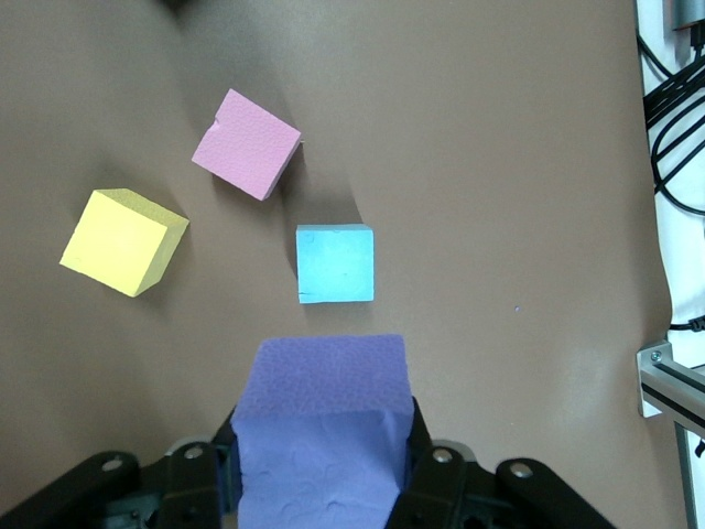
Of the pink block at column 248, row 148 and the purple block at column 324, row 413, the camera is farther from the pink block.
The physical width of the light blue block at column 334, row 254 comes out to 6.0 centimetres.
For the pink block at column 248, row 148, the width is 5.9 centimetres.
Seen from the camera, the light blue block at column 334, row 254 lies at a depth of 34.1 centimetres.
The yellow block at column 123, row 243 has a depth from the camera of 32.2 centimetres.
